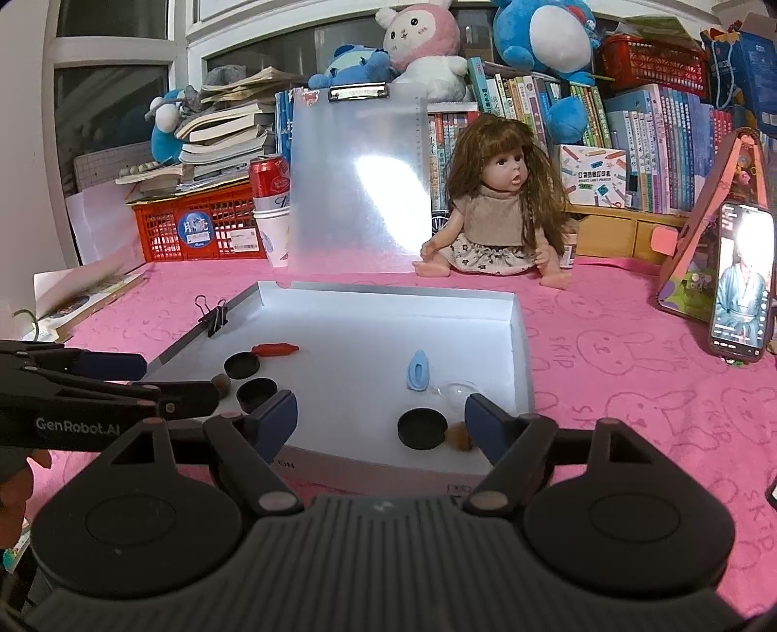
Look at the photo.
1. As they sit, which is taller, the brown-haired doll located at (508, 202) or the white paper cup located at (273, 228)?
the brown-haired doll
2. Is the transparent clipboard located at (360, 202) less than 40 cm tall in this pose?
yep
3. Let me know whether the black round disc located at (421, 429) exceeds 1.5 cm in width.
yep
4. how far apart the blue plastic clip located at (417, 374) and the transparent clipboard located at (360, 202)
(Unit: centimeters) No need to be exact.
34 cm
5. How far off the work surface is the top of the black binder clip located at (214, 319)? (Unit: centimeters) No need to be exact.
4 cm
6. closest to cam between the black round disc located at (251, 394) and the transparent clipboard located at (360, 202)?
the black round disc
